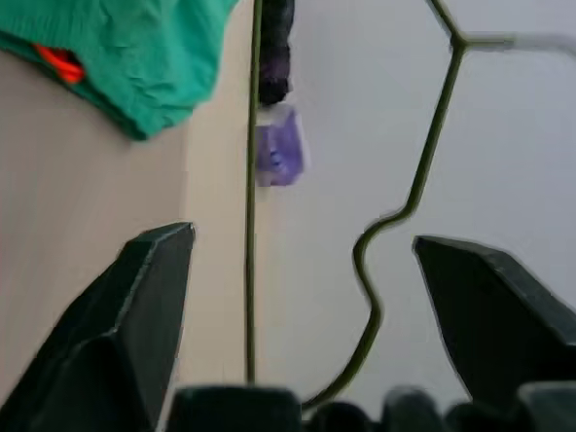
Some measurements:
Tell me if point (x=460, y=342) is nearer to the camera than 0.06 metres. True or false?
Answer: False
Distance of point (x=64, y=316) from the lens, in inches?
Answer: 2.4 inches
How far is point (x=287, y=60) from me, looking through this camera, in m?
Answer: 0.654 metres
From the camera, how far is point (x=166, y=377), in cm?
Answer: 7.7 centimetres
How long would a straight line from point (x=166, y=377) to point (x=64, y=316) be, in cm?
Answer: 2.6 centimetres
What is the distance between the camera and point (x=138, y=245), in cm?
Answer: 7.5 centimetres
